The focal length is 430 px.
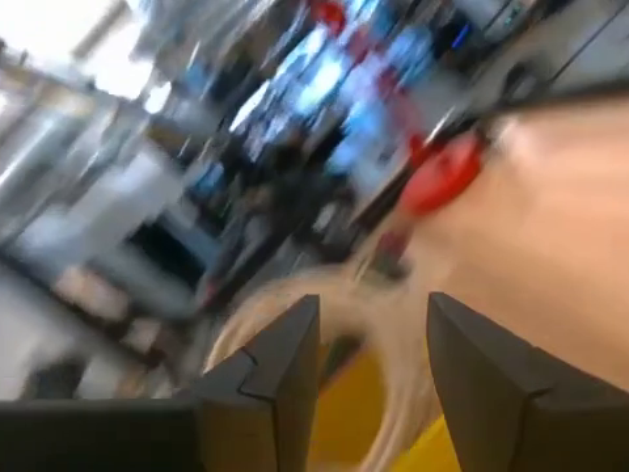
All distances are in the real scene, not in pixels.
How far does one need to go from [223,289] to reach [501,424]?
4.009 ft

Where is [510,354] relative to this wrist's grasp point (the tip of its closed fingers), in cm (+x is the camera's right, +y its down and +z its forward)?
(1.8, 0.1, -3.7)

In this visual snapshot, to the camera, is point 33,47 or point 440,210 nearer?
point 440,210

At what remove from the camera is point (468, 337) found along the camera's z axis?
7.9 centimetres

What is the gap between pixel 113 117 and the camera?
439.4cm

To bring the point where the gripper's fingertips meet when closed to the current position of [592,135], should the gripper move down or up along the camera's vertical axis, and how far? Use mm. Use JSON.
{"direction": "up", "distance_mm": 125}

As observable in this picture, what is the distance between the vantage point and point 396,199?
76.2cm

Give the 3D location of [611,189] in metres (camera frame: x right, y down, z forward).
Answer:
(0.256, -0.040, 0.351)

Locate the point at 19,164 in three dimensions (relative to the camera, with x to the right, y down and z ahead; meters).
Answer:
(-2.821, -0.685, 4.184)

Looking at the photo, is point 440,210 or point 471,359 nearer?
point 471,359

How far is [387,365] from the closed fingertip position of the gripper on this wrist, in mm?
165

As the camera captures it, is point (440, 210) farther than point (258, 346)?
Yes

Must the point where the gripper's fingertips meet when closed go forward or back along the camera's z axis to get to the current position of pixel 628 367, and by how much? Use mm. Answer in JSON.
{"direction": "forward", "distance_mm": 127}

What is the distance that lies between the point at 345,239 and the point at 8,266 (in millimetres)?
547

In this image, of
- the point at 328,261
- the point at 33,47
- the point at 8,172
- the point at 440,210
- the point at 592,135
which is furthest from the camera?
the point at 8,172

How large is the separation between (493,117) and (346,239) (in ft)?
1.06

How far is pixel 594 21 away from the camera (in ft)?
9.99

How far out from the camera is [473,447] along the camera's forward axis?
0.255ft

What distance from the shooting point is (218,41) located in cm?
433.4

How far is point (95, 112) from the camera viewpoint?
4.33 m

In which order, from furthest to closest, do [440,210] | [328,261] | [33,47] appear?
[33,47] → [328,261] → [440,210]

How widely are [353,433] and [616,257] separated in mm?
231

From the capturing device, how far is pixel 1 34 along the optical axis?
346.8 centimetres

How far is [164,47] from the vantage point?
13.771 ft

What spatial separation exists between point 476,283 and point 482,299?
0.03 metres

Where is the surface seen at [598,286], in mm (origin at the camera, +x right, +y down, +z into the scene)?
(203, 36, 291)

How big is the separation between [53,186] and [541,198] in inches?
188.85
